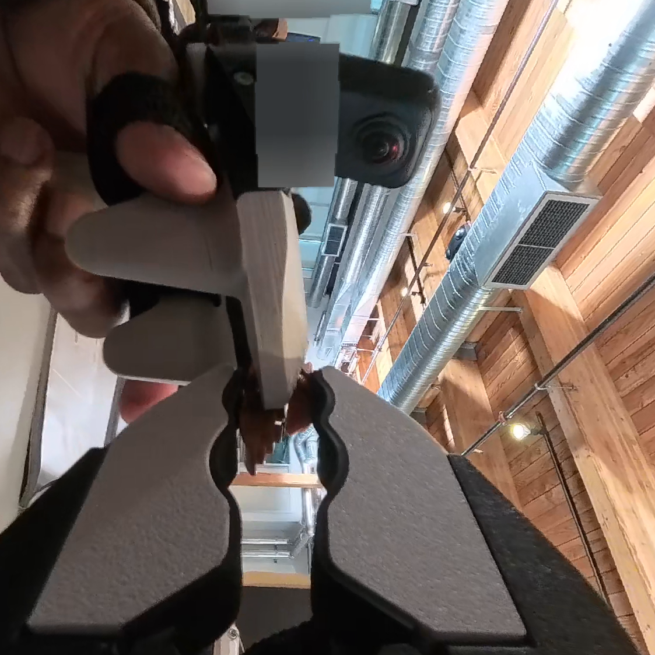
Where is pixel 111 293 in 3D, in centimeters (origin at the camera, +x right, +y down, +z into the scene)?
(-7.8, -1.0, 16.5)

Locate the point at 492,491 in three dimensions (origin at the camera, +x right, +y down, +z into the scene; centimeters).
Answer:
(3.0, 3.2, 8.6)

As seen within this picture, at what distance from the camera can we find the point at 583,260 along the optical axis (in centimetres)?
364.6

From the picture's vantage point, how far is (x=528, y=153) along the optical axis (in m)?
2.925

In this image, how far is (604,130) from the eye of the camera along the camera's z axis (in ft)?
8.599

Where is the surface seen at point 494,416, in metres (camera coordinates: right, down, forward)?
(1.502, 0.876, 4.387)

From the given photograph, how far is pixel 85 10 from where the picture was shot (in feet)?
0.536

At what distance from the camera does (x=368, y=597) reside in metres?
0.063

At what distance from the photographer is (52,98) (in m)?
0.166

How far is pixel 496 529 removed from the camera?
0.078 meters

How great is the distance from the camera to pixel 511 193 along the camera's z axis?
3025 mm

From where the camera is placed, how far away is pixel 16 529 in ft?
0.219
